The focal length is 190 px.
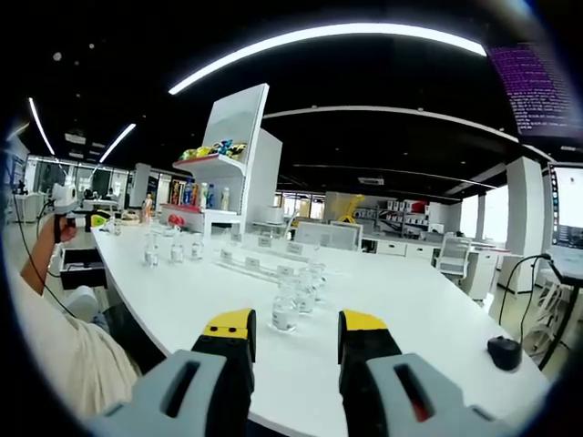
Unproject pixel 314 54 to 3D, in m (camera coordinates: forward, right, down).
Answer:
(1.760, 0.195, -2.094)

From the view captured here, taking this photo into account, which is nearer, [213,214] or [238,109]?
[213,214]

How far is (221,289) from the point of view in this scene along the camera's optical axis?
41.9 cm

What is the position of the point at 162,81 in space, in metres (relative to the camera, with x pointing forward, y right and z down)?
(1.902, -2.231, -2.250)

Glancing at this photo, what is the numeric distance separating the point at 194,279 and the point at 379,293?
1.703 ft

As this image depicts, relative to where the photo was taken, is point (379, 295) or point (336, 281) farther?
point (336, 281)

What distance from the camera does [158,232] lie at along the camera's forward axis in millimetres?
906

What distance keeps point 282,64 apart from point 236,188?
1.999 metres

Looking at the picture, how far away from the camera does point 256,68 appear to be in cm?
208.9

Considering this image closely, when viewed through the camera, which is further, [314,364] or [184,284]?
[184,284]

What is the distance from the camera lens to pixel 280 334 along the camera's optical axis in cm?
27.7

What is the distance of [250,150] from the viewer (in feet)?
4.607

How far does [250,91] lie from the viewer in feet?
4.758

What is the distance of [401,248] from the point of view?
225.2cm

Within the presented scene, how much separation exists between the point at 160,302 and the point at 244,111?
1.634 metres

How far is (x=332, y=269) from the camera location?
73.0 cm

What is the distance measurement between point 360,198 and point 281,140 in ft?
8.851

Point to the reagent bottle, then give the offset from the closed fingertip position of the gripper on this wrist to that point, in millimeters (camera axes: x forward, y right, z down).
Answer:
(285, 309), offset (160, -34, 93)
